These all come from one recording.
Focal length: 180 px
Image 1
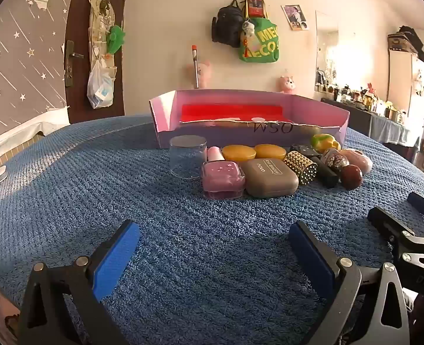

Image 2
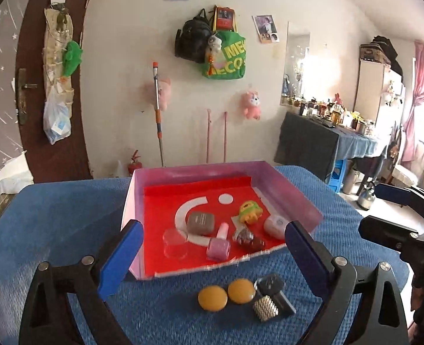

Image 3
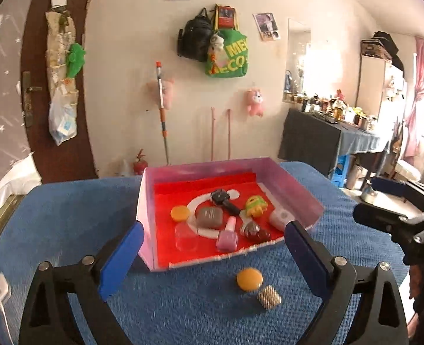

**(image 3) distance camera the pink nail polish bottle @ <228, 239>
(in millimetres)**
278 mm.

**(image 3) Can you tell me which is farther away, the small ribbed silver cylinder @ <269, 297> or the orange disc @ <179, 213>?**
The orange disc.

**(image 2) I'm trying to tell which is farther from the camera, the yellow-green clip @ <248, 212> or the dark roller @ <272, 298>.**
The yellow-green clip.

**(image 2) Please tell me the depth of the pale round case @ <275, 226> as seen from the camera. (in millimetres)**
299 mm.

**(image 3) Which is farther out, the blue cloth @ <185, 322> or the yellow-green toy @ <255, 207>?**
The yellow-green toy.

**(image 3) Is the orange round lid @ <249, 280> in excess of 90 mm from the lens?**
Yes.

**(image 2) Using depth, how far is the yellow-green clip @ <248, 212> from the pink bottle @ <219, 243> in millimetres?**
88 mm.

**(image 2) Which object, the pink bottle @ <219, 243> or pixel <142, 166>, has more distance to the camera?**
Pixel <142, 166>.

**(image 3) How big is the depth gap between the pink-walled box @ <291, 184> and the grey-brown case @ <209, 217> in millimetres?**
51 mm.

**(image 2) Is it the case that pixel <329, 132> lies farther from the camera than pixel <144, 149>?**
No.

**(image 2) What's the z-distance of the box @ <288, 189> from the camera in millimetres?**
358 mm.

